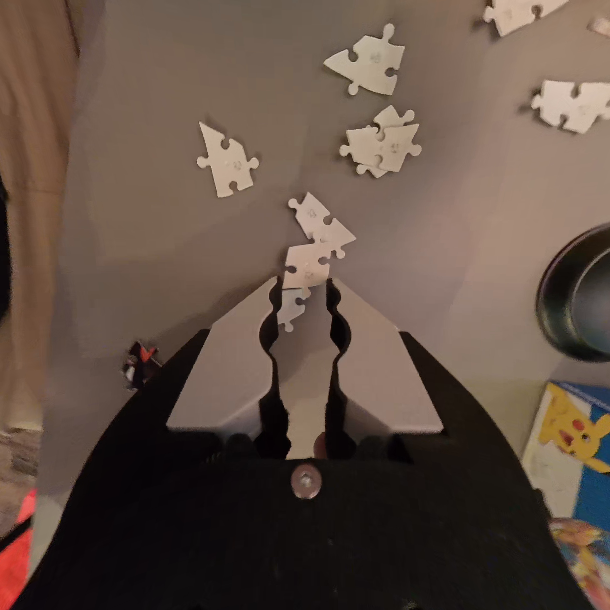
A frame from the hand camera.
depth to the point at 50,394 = 19.0 cm
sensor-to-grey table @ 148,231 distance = 16.5 cm
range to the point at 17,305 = 18.2 cm
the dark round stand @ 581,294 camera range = 15.4 cm
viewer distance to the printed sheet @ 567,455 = 15.7 cm
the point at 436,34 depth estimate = 13.9 cm
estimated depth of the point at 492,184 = 15.4 cm
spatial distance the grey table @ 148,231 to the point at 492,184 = 21.5 cm
